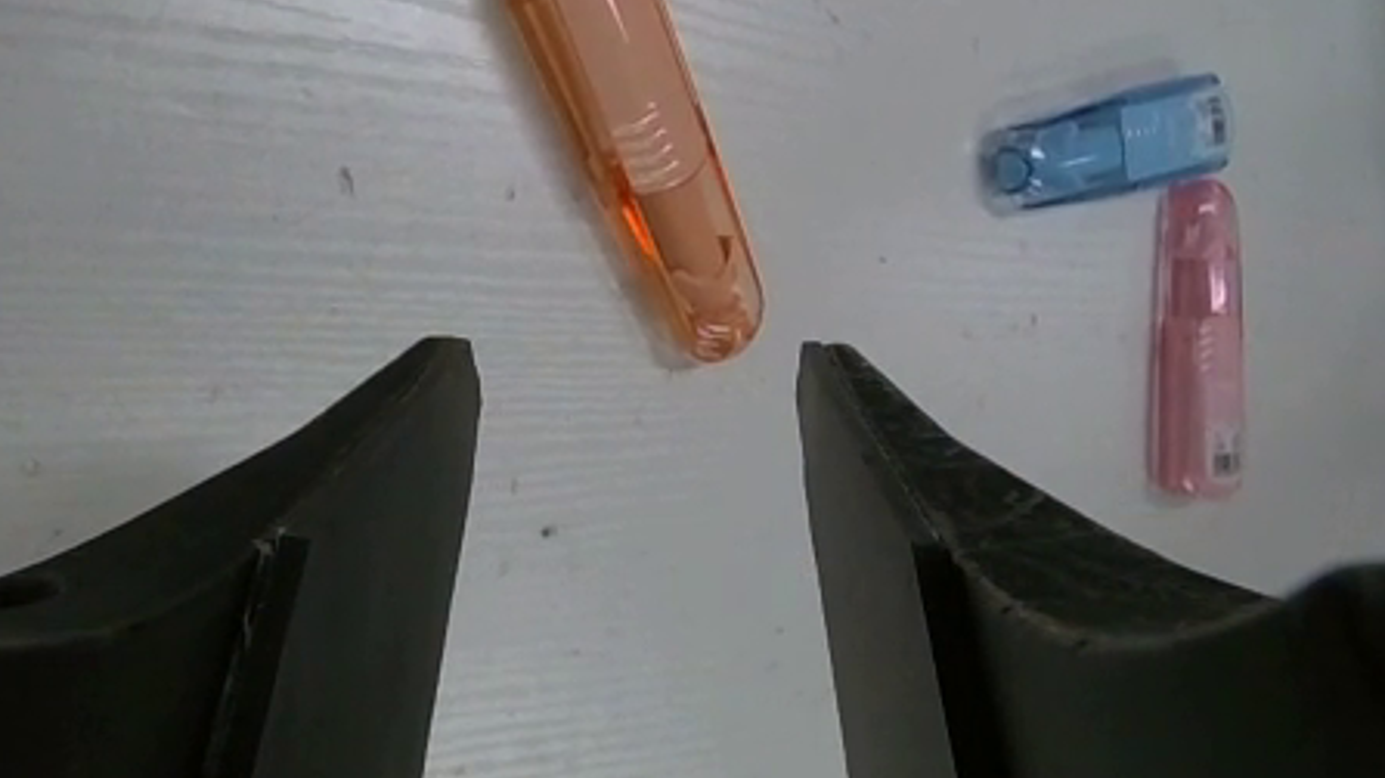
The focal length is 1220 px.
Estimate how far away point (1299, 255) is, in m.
0.363
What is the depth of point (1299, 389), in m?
0.362
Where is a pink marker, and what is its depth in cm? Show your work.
Location: (1200, 271)
Edges: (1197, 181), (1197, 494)
Apparent size = 494 - 181 = 313 px
Physical size ≈ 8.3 cm
Distance = focal length × physical size / apparent size = 1220 × 8.3 / 313 = 32.4 cm
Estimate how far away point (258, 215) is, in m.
0.196
